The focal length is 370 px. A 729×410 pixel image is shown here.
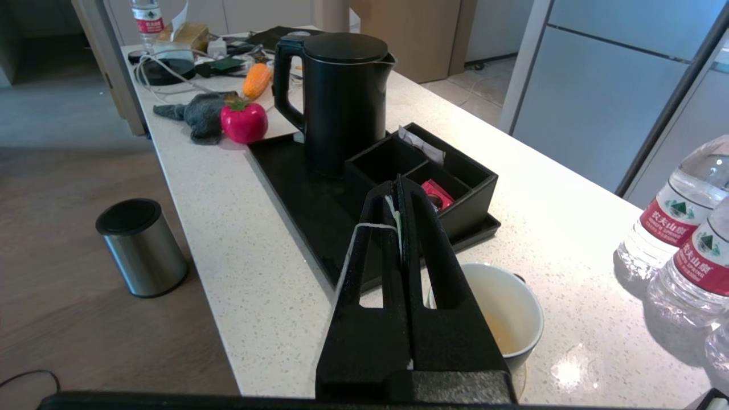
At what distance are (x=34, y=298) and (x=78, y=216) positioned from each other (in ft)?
1.632

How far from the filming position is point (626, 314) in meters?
0.402

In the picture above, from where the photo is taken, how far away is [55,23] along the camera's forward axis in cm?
369.8

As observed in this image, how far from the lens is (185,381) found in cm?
119.2

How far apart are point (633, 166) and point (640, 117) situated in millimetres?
186

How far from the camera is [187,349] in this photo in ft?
4.185

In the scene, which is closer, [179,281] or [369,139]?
[369,139]

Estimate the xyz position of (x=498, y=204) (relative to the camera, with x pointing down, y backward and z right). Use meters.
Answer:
(-0.003, -0.547, 0.198)

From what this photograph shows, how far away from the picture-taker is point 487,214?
49.5 cm

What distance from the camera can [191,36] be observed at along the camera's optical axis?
0.943m

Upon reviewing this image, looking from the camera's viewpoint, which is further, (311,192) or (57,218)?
(57,218)

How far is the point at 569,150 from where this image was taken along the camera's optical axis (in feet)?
5.327

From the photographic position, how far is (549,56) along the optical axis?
5.308 feet

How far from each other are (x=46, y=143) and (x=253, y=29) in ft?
5.108

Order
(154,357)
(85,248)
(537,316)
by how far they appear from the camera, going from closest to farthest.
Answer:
(537,316)
(154,357)
(85,248)

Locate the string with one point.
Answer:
(396,218)

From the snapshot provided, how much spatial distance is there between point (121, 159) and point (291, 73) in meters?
1.801

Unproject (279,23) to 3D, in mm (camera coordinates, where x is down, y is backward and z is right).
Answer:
(-1067, -2132, -501)
